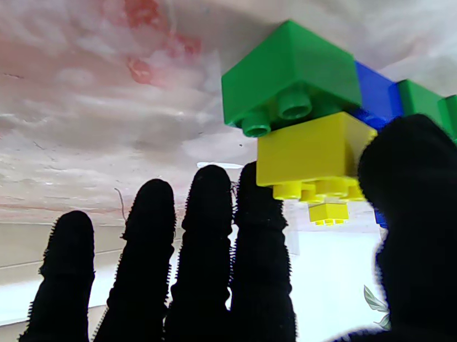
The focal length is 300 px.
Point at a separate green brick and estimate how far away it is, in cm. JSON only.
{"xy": [292, 84], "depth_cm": 8.3}
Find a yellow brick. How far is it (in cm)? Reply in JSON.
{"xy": [328, 213], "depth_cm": 35.3}
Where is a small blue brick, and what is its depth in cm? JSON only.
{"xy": [382, 108], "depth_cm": 10.5}
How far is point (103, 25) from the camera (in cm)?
8.6
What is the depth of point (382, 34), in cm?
9.2
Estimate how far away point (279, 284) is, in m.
0.115
